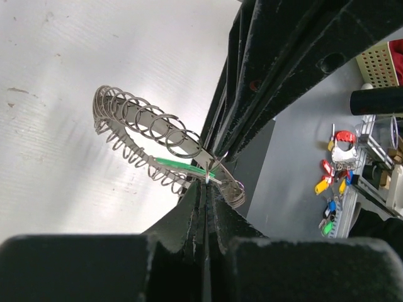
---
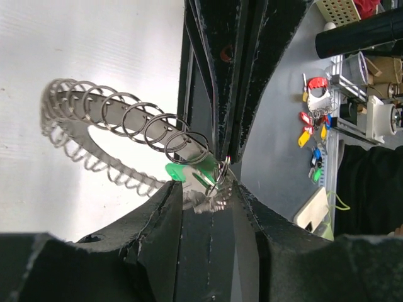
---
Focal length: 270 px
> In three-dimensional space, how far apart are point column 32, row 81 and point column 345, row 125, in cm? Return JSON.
{"result_cm": 80.0}
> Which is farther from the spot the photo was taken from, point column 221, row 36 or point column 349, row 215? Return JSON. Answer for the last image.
{"result": "point column 349, row 215"}
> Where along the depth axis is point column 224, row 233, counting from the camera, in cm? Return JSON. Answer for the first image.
{"result_cm": 7.7}
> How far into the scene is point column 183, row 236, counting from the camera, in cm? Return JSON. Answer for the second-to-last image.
{"result_cm": 7.3}
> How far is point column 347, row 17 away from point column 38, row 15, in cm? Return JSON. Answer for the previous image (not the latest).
{"result_cm": 31.0}
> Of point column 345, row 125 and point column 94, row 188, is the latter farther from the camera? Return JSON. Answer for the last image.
{"result": false}
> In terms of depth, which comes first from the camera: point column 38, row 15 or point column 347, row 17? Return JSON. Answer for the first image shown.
{"result": "point column 347, row 17"}
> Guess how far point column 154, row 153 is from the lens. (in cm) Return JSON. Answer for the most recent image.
{"result_cm": 38.8}
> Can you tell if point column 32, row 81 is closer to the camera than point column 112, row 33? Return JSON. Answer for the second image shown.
{"result": true}
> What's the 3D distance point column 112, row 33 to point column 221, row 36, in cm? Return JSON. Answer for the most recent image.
{"result_cm": 30.1}
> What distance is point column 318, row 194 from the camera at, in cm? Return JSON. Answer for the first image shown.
{"result_cm": 65.5}
